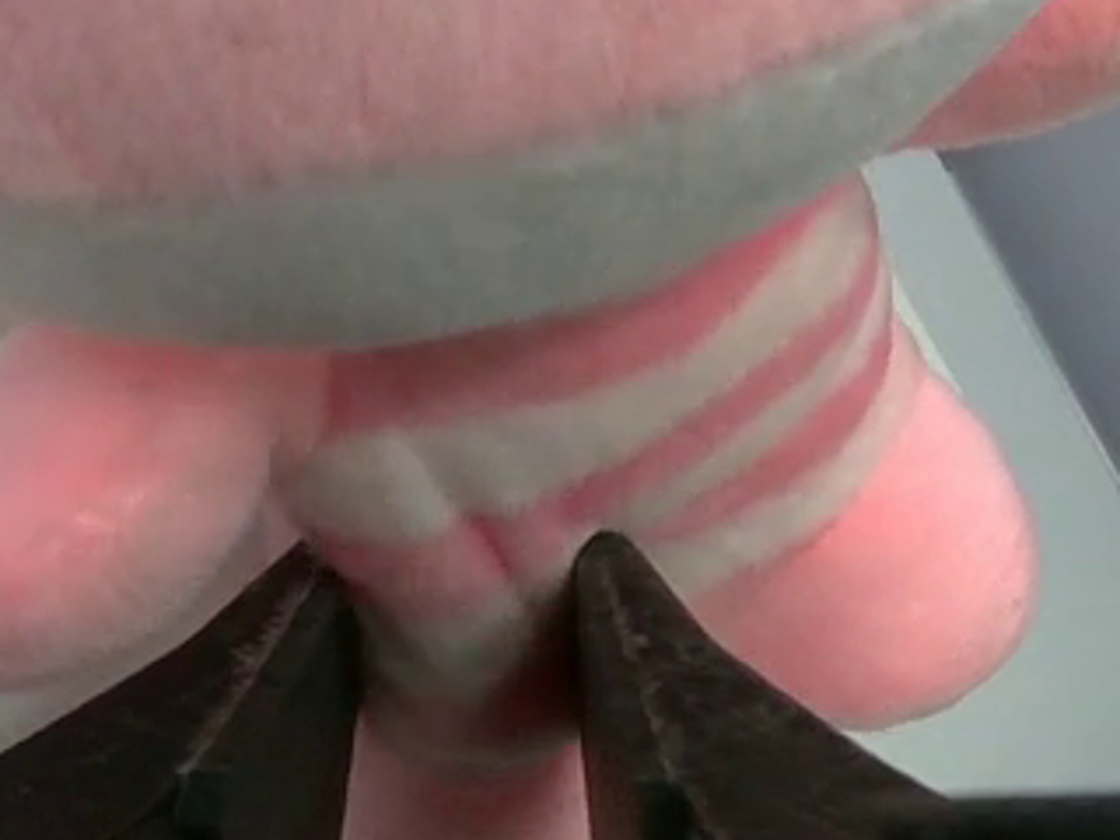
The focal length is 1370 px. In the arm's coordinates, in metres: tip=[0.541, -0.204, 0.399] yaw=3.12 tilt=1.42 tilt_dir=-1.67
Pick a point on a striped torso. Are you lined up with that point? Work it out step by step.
Striped torso: at (705, 418)
Spot straight below the gripper: (463, 550)
Error right in the image ~ 0.007 m
Error up in the image ~ 0.000 m
Image right, in the arm's axes = (cos(yaw), sin(yaw)) = (cos(3.12), sin(3.12)) = (-1.000, 0.022)
Image up, in the arm's axes = (-sin(yaw), cos(yaw)) = (-0.022, -1.000)
Move = error right * image right + error up * image up = 0.007 * (-1.000, 0.022) + 0.000 * (-0.022, -1.000) = (-0.007, 0.000) m
Goal = tip + move = (0.541, -0.204) + (-0.007, 0.000) = (0.534, -0.204) m
Length of the move = sqrt((-0.007)**2 + 0.000**2) = 0.007 m
Lined up (within 0.02 m)? 0.007 < 0.02, so yes
